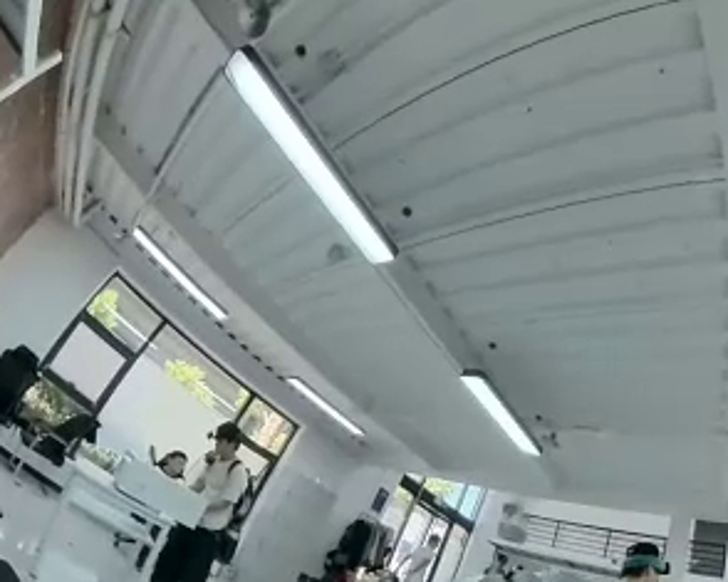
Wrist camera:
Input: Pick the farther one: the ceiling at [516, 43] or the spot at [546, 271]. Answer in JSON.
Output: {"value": "spot at [546, 271]"}
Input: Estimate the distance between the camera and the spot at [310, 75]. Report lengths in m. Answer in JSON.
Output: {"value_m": 2.10}
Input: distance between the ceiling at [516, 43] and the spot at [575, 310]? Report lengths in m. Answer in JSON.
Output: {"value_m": 1.42}
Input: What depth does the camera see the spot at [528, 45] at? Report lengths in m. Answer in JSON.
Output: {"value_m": 1.40}
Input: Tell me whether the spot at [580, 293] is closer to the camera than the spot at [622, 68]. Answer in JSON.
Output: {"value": false}
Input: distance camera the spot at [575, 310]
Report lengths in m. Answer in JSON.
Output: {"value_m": 1.94}
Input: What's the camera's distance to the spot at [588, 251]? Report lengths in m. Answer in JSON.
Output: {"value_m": 1.69}
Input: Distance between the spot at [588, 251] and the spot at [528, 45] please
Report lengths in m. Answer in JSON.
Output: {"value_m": 1.00}
